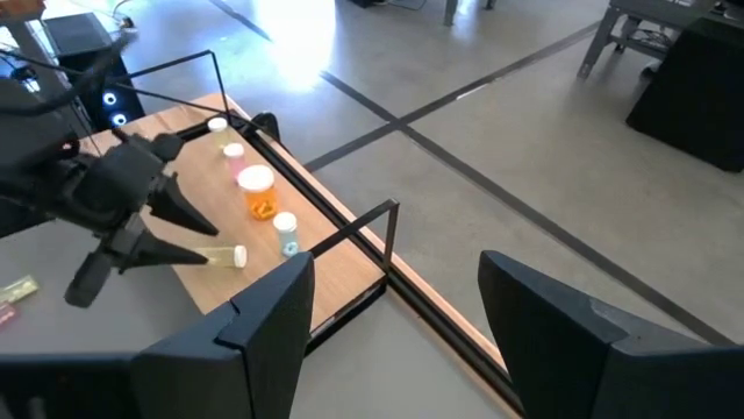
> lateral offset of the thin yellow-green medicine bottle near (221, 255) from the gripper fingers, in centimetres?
It's 19.9 cm left.
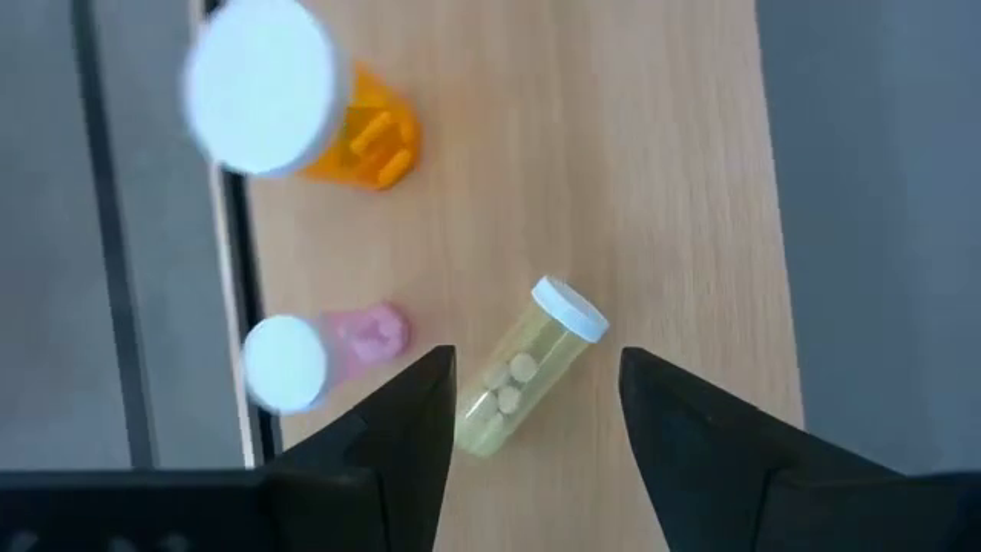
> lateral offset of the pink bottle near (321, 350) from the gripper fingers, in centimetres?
It's 5.6 cm left.
